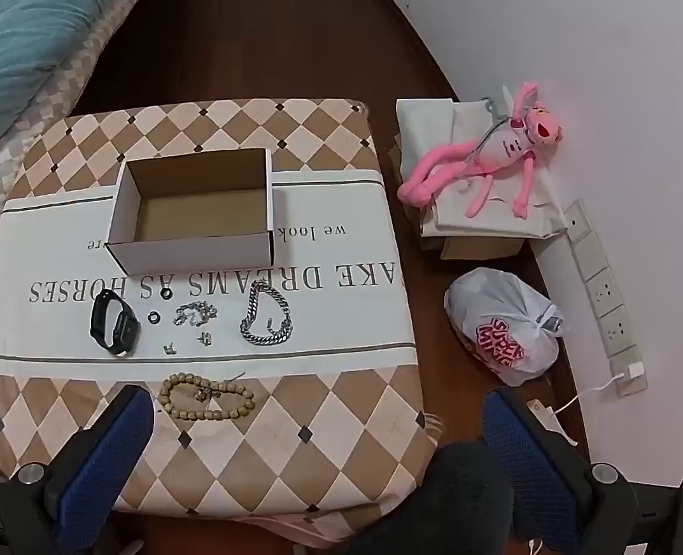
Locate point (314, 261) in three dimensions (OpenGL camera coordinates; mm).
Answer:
(-31, 19, -453)

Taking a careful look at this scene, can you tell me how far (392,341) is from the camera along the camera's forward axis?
1.380ft

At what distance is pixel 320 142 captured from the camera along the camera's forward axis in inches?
21.34

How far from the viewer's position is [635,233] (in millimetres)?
606

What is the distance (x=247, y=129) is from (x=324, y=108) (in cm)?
12.8

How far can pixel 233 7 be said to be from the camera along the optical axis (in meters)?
1.54

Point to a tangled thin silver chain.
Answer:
[194, 313]

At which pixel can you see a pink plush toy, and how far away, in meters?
(487, 158), 0.870 meters

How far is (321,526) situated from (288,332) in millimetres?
226

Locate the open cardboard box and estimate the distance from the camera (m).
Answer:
(194, 209), 0.461 m

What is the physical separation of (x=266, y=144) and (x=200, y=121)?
116 mm

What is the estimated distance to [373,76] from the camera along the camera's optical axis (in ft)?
4.47

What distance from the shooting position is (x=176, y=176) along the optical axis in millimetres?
441

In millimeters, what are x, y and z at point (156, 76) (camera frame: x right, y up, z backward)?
(-697, 774, -1238)

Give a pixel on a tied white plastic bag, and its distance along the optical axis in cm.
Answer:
(505, 328), 75.3 cm

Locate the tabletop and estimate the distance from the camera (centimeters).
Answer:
[321,436], 36.5 centimeters

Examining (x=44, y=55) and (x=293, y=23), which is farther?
(x=293, y=23)

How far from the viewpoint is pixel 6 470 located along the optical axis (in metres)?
0.28

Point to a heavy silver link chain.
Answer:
(265,318)

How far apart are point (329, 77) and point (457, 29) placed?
0.51 metres

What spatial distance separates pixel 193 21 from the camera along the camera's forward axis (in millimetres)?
1458

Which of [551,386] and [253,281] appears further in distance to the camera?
[551,386]
